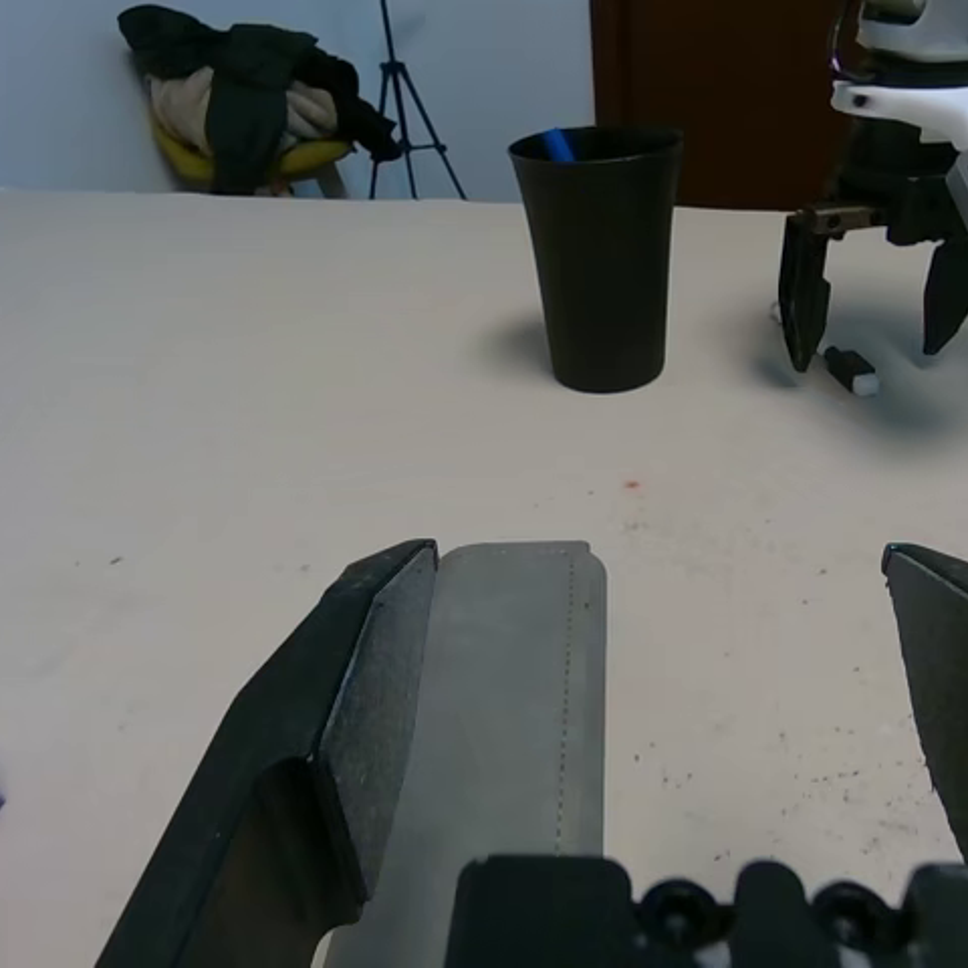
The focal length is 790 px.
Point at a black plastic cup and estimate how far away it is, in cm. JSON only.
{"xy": [599, 210], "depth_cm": 34.3}
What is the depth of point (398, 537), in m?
0.315
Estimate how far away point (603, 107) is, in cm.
204.1
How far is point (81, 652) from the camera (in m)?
0.272
